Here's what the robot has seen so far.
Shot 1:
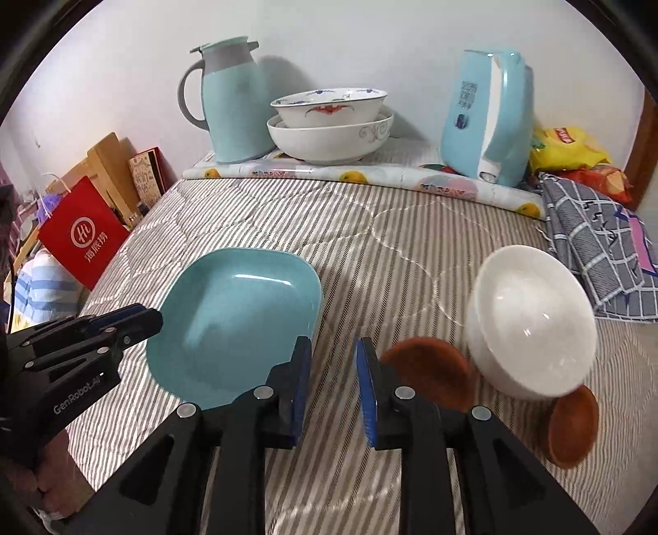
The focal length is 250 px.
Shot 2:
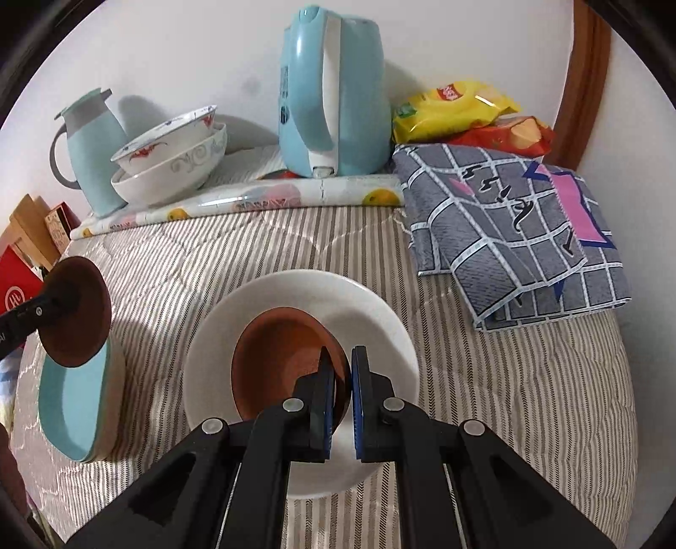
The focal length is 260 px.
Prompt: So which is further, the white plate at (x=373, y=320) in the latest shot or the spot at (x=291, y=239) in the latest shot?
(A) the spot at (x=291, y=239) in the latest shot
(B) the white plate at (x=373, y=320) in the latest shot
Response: A

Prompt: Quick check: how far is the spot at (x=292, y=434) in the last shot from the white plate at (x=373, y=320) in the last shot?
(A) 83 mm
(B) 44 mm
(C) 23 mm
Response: A

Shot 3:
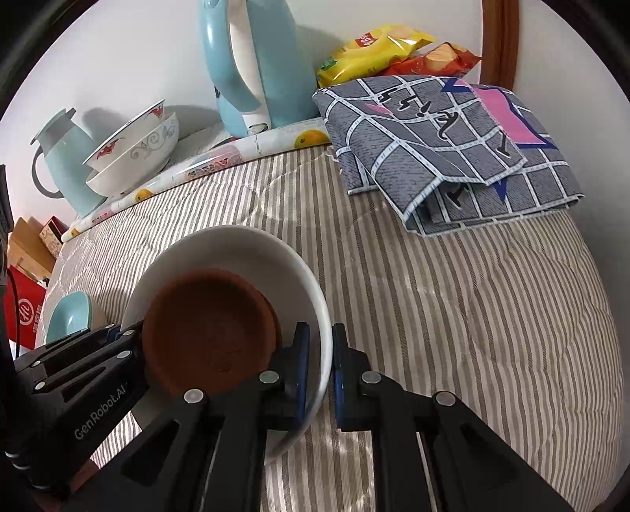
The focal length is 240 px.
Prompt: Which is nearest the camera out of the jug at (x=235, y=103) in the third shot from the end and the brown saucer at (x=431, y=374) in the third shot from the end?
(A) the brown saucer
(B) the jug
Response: A

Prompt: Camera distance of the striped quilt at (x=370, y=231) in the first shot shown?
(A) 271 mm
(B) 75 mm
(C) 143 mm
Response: A

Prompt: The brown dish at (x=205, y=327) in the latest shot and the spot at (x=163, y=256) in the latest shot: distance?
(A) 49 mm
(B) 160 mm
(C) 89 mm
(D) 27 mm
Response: A

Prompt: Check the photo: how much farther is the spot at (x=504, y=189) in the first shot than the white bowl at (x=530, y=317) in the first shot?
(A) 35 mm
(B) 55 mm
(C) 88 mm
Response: C

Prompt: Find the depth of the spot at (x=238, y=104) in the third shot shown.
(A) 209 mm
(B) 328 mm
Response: A

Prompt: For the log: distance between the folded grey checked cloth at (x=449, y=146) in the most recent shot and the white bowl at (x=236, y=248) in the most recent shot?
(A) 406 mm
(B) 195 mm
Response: B

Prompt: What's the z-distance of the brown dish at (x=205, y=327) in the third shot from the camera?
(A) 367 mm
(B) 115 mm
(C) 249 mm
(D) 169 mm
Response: B

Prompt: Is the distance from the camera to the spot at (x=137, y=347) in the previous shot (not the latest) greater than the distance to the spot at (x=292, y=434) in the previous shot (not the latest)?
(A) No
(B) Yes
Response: B

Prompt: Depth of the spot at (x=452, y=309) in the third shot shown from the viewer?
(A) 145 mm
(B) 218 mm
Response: A

